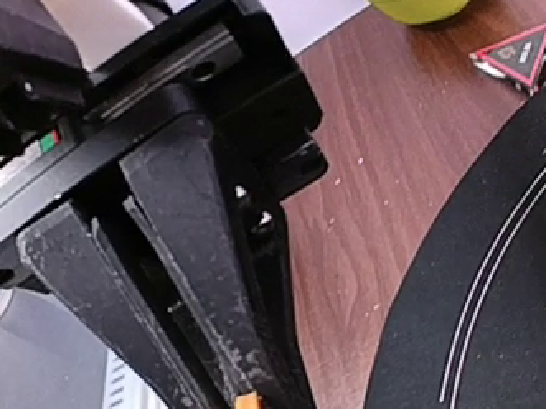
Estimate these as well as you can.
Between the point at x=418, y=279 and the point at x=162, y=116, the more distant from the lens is the point at x=418, y=279.
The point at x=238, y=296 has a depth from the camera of 11 centimeters.
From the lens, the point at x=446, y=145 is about 35 centimeters away.
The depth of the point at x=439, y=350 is 27 centimeters.
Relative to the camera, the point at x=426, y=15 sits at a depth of 42 centimeters.
